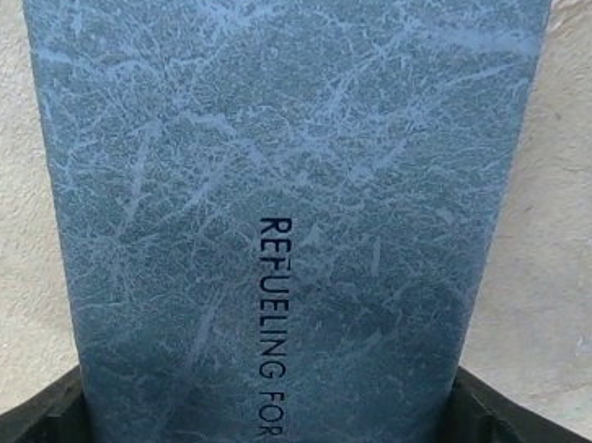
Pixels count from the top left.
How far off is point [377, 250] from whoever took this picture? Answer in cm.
approximately 9.7 centimetres

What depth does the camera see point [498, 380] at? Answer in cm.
approximately 15.4 centimetres

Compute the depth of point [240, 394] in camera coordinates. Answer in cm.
approximately 10.8 centimetres

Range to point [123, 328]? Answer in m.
approximately 0.102 metres

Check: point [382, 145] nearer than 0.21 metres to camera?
yes

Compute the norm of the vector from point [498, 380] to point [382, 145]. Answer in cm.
approximately 8.9 centimetres

